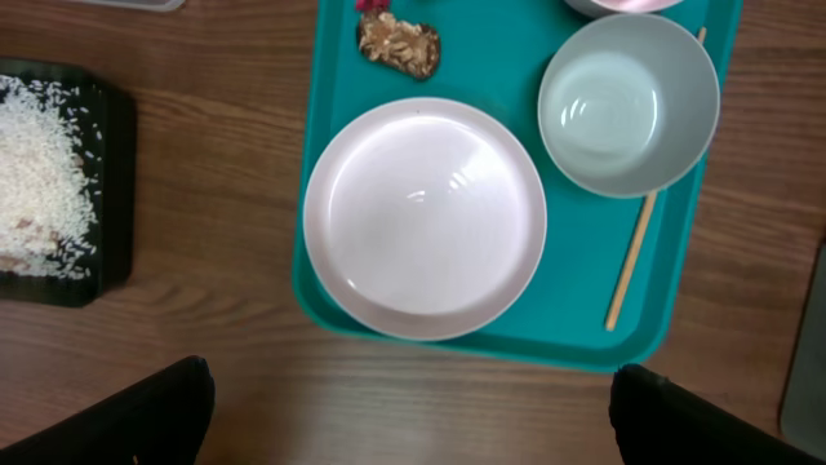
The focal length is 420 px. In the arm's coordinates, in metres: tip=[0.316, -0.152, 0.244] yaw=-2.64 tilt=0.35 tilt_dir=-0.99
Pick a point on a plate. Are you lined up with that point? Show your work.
Plate: at (426, 221)
Where the gripper would land: (421, 242)
Gap right in the picture ≈ 0.004 m
Gap up in the picture ≈ 0.017 m
Picture right, in the arm's axes = (cos(yaw), sin(yaw)) = (cos(-2.64), sin(-2.64)) = (-0.877, -0.481)
Picture up, in the arm's axes = (-sin(yaw), cos(yaw)) = (0.481, -0.877)
Move = gap right × picture right + gap up × picture up = 0.004 × (-0.877, -0.481) + 0.017 × (0.481, -0.877) = (0.005, -0.017) m
Goal = tip + move = (0.316, -0.152) + (0.005, -0.017) = (0.321, -0.169) m
Distance to move = √(0.005² + (-0.017)²) = 0.018 m
Lined up (within 0.02 m)? 0.018 < 0.02, so yes
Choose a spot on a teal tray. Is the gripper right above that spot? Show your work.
Teal tray: at (503, 36)
Where the gripper would land: (421, 242)
Gap right in the picture ≈ 0.062 m
Gap up in the picture ≈ 0.160 m
Picture right, in the arm's axes = (cos(yaw), sin(yaw)) = (cos(-2.64), sin(-2.64)) = (-0.877, -0.481)
Picture up, in the arm's axes = (-sin(yaw), cos(yaw)) = (0.481, -0.877)
Move = gap right × picture right + gap up × picture up = 0.062 × (-0.877, -0.481) + 0.160 × (0.481, -0.877) = (0.023, -0.170) m
Goal = tip + move = (0.316, -0.152) + (0.023, -0.170) = (0.339, -0.322) m
Distance to move = √(0.023² + (-0.170)²) = 0.172 m
Lined up (within 0.02 m)? 0.172 ≥ 0.02, so no
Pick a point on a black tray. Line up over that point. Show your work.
Black tray: at (107, 102)
Where the gripper would land: (421, 242)
Gap right in the picture ≈ -0.235 m
Gap up in the picture ≈ 0.106 m
Picture right, in the arm's axes = (cos(yaw), sin(yaw)) = (cos(-2.64), sin(-2.64)) = (-0.877, -0.481)
Picture up, in the arm's axes = (-sin(yaw), cos(yaw)) = (0.481, -0.877)
Move = gap right × picture right + gap up × picture up = -0.235 × (-0.877, -0.481) + 0.106 × (0.481, -0.877) = (0.257, 0.020) m
Goal = tip + move = (0.316, -0.152) + (0.257, 0.020) = (0.573, -0.132) m
Distance to move = √(0.257² + 0.020²) = 0.258 m
Already lined up (within 0.02 m)? 0.258 ≥ 0.02, so no
